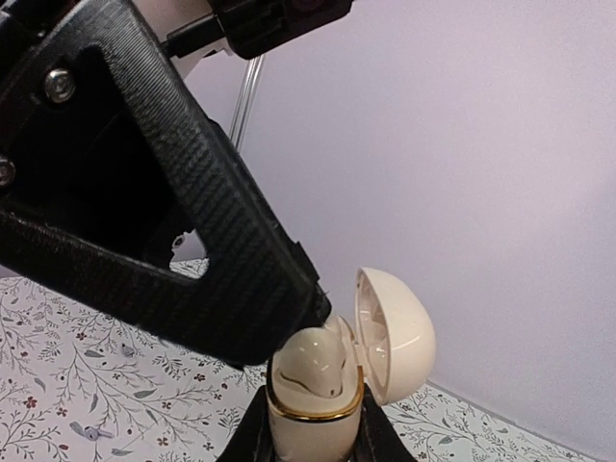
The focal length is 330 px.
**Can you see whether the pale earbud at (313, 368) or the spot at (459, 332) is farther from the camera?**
The spot at (459, 332) is more distant.

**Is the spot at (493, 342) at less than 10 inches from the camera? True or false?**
false

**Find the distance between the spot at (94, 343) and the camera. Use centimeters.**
Somewhere near 41.6 centimeters.

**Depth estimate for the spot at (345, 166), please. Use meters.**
Somewhere near 0.692 meters.

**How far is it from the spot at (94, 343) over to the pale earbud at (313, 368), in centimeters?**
They're about 51.0 centimeters apart.

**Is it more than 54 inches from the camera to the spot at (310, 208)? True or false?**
false

